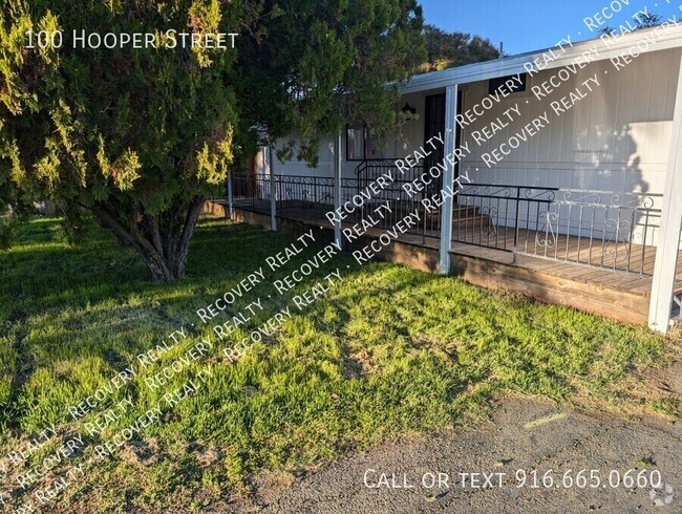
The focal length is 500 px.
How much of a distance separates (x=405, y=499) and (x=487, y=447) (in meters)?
0.67

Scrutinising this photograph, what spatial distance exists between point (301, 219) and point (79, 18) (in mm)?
5714

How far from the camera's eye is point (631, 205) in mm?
6359

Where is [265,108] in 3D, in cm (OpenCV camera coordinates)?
(-83, -164, 548)

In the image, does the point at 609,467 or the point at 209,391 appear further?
the point at 209,391

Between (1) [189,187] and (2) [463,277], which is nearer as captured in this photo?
(1) [189,187]

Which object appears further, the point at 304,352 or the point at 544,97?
the point at 544,97

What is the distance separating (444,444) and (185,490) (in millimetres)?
1426

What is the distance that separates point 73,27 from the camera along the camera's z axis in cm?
396

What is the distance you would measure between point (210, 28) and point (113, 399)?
10.1 ft

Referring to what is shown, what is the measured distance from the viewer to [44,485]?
251 centimetres

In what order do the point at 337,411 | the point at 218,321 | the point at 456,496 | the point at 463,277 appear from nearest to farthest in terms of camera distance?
the point at 456,496, the point at 337,411, the point at 218,321, the point at 463,277

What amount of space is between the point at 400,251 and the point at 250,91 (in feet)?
10.1

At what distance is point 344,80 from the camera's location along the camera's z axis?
5.64m

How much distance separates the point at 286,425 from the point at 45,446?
4.47 feet

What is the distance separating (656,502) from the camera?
2389 millimetres

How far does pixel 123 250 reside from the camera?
328 inches

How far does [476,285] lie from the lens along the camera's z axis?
19.5 feet

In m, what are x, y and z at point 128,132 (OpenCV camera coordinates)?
(-1.83, -1.07, 4.26)

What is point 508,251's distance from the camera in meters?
5.96

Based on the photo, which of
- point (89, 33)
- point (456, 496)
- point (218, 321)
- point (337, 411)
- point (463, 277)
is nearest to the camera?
point (456, 496)

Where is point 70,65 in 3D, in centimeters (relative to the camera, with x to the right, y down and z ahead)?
(-209, -148, 383)

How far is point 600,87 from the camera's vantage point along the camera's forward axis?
650 cm
